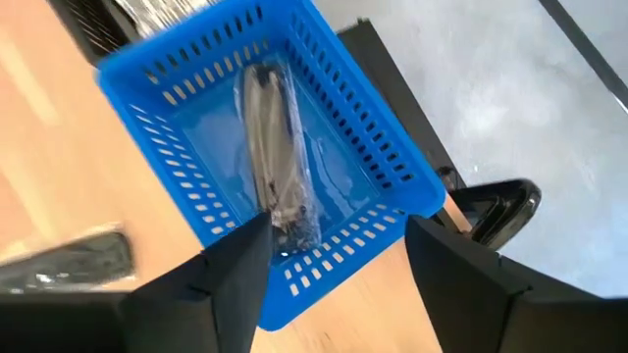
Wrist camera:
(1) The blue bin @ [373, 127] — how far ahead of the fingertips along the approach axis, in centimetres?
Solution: 8.4
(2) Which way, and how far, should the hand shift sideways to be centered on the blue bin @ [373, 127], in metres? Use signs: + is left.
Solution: -0.024
